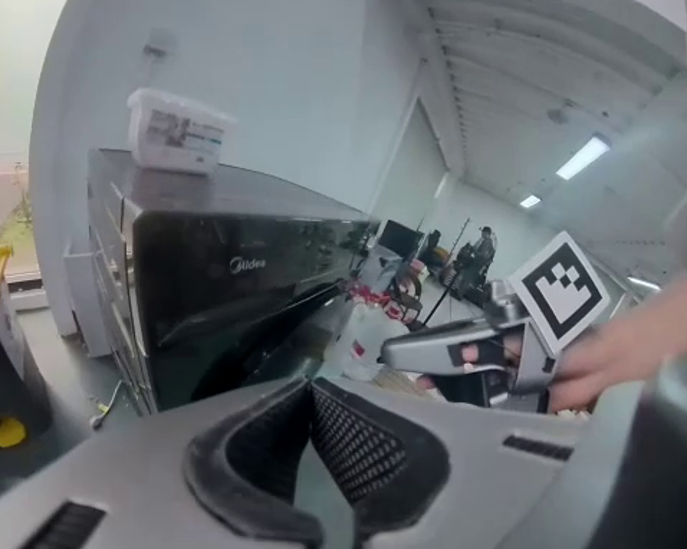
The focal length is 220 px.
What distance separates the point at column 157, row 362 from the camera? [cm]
16.4 centimetres.

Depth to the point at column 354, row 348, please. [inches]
50.6 inches.

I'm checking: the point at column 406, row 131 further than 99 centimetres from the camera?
Yes.

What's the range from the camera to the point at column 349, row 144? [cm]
148.6 centimetres.

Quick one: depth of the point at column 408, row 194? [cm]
360.1 centimetres.

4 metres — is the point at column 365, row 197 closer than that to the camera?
Yes.

